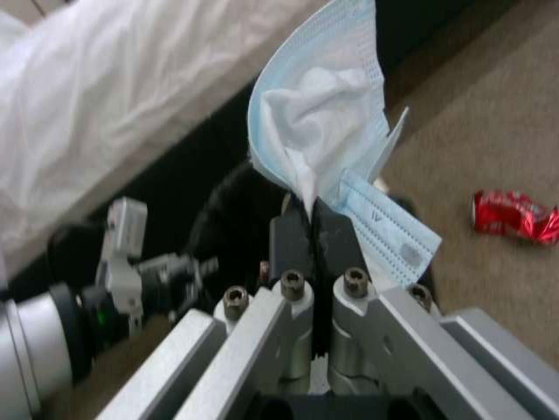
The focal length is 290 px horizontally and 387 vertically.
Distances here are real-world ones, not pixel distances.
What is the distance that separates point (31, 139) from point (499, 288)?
83.0 centimetres

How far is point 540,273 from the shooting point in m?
0.474

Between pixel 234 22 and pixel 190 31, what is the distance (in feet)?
0.255

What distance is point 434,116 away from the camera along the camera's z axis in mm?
772

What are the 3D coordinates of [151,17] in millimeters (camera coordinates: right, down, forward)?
(-211, -230, 456)

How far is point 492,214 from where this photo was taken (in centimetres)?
51.9

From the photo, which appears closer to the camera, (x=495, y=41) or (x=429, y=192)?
(x=429, y=192)

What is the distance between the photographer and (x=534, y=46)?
2.478ft

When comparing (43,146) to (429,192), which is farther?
(429,192)

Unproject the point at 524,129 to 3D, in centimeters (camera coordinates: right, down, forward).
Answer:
(54.3, -13.0, 63.5)

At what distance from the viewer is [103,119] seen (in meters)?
0.486

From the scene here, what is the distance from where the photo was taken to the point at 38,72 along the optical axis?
0.475 metres

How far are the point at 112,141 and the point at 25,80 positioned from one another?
0.505 ft

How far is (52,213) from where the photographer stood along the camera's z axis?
1.686 ft

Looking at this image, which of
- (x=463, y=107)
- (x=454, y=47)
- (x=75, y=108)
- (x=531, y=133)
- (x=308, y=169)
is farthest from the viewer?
(x=454, y=47)

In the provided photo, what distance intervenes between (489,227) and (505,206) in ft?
0.134

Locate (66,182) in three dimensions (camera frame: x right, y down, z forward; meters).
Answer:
(-0.389, -0.033, 0.505)

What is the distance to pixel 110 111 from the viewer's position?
0.482 meters

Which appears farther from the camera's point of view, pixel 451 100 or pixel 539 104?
pixel 451 100

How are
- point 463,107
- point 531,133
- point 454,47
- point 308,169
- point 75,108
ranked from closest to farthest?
point 308,169 → point 75,108 → point 531,133 → point 463,107 → point 454,47

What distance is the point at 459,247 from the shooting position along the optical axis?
552mm

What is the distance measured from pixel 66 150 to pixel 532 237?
80.9 centimetres

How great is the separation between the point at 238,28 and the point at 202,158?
0.208 meters
